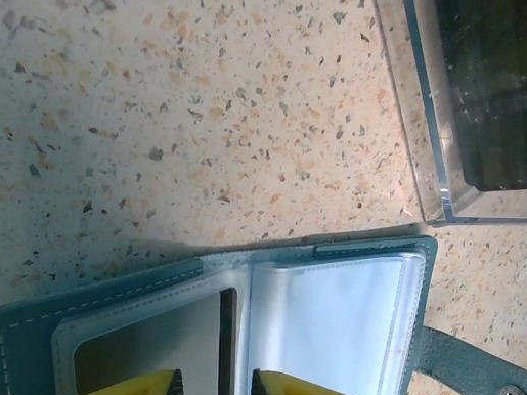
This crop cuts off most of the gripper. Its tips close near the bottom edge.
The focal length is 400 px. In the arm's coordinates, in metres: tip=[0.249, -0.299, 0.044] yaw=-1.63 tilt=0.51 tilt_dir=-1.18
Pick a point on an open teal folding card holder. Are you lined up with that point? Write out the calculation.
Open teal folding card holder: pixel (335, 317)
Where the gripper would land: (177, 342)
Offset right in the image ≈ 0.057 m
Offset up in the image ≈ -0.004 m
Image right, in the arm's axes = (cos(yaw), sin(yaw)) = (cos(-1.63), sin(-1.63)) = (-0.059, -0.998)
Image up, in the arm's axes = (-sin(yaw), cos(yaw)) = (0.998, -0.059)
Move = offset right × image right + offset up × image up = 0.057 × (-0.059, -0.998) + (-0.004) × (0.998, -0.059) = (-0.007, -0.057) m
Goal = tip + move = (0.249, -0.299) + (-0.007, -0.057) = (0.242, -0.356) m
Distance to move = √((-0.007)² + (-0.057)²) = 0.057 m
Lined up (within 0.02 m)? 0.057 ≥ 0.02, so no
